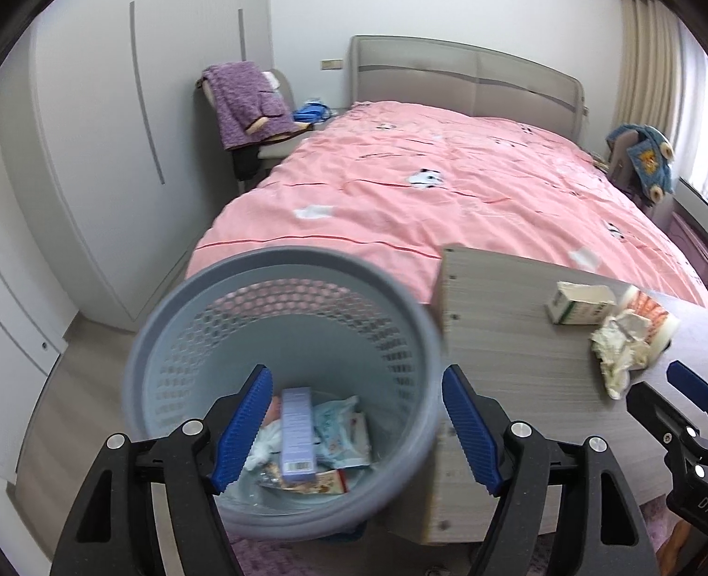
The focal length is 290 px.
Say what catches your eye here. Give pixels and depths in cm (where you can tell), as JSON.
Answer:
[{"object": "purple rug", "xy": [272, 568]}, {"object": "blue garment", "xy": [648, 157]}, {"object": "purple knitted garment", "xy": [248, 104], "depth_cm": 106.7}, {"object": "chair", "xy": [285, 149], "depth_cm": 124.2}, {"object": "grey bin", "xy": [281, 306], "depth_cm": 33.4}, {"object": "grey padded headboard", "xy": [468, 74], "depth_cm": 155.6}]

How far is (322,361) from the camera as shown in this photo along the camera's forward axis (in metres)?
0.390

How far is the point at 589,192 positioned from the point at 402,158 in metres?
0.721

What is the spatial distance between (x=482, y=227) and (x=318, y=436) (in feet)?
1.528

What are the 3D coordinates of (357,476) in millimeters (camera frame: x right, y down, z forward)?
(4, 262, 340)

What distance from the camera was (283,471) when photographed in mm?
298

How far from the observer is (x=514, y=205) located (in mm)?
565

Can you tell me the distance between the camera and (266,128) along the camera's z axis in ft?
3.962

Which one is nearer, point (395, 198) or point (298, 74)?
point (395, 198)

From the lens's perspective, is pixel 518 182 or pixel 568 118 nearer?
pixel 518 182

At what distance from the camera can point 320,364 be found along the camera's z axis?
0.394m

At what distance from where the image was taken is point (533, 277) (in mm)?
299

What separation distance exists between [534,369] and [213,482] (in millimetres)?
254

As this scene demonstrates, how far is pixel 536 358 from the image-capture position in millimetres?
221

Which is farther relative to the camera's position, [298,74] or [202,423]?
[298,74]

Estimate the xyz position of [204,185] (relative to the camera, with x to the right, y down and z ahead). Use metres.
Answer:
(-0.838, -0.585, 1.393)

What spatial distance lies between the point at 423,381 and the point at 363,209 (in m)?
0.402

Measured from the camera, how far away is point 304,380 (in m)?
0.419
